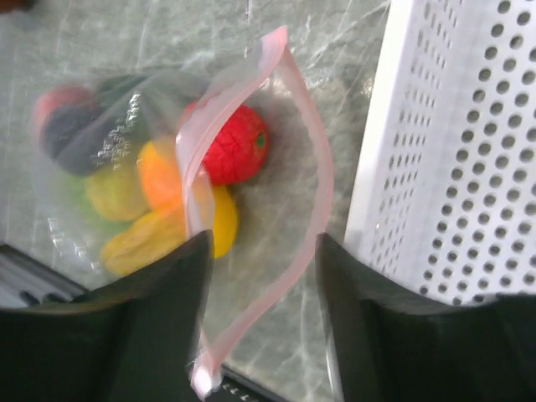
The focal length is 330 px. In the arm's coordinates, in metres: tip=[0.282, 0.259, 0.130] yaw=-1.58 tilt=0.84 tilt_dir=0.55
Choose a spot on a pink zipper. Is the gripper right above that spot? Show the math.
Pink zipper: pixel (325, 180)
Where the gripper would land: (349, 198)
Gap right in the picture ≈ -0.020 m
Gap up in the picture ≈ 0.012 m
Picture right, in the arm's axes = (cos(yaw), sin(yaw)) = (cos(-1.58), sin(-1.58)) = (-0.009, -1.000)
Picture up, in the arm's axes = (-sin(yaw), cos(yaw)) = (1.000, -0.009)
Move = gap right × picture right + gap up × picture up = -0.020 × (-0.009, -1.000) + 0.012 × (1.000, -0.009) = (0.012, 0.020) m
Target = tip + move = (0.282, 0.259) + (0.012, 0.020) = (0.294, 0.279) m
Length of the move = √(0.012² + 0.020²) = 0.023 m
Lined up (within 0.02 m)? 0.023 ≥ 0.02, so no
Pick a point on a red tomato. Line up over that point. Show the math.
Red tomato: pixel (236, 144)
Where the gripper would land: (349, 198)
Gap right in the picture ≈ -0.065 m
Gap up in the picture ≈ 0.040 m
Picture right, in the arm's axes = (cos(yaw), sin(yaw)) = (cos(-1.58), sin(-1.58)) = (-0.009, -1.000)
Picture up, in the arm's axes = (-sin(yaw), cos(yaw)) = (1.000, -0.009)
Move = gap right × picture right + gap up × picture up = -0.065 × (-0.009, -1.000) + 0.040 × (1.000, -0.009) = (0.041, 0.065) m
Target = tip + move = (0.282, 0.259) + (0.041, 0.065) = (0.323, 0.324) m
Length of the move = √(0.041² + 0.065²) = 0.077 m
Lined up before the move (within 0.02 m)? 0.077 ≥ 0.02, so no
